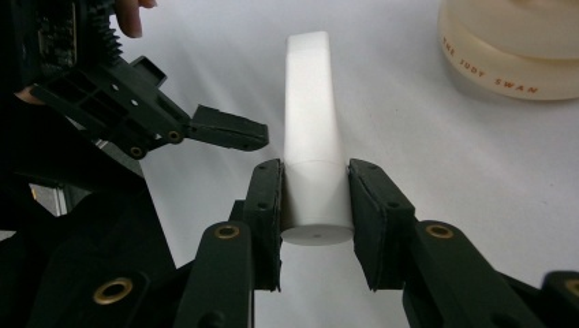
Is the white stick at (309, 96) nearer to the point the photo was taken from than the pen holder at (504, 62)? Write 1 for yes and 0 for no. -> 1
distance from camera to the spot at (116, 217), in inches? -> 12.5 in.
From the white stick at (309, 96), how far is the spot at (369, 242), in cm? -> 5.1 cm.
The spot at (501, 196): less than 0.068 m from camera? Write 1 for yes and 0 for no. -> 0
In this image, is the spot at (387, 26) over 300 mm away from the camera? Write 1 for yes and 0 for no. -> 0
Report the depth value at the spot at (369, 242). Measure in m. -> 0.071 m.
